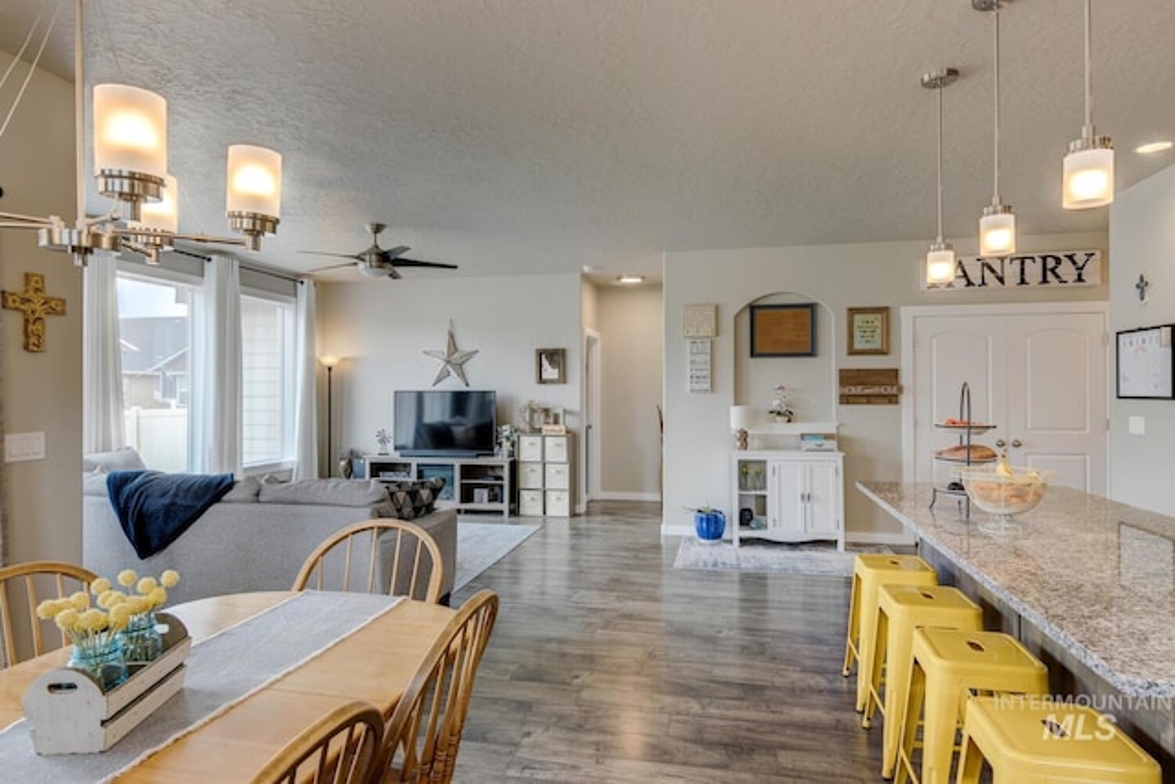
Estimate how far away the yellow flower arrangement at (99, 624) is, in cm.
115.5
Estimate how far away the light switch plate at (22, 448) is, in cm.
243.9
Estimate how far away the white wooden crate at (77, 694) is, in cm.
104.1
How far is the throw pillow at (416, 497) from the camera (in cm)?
367.6
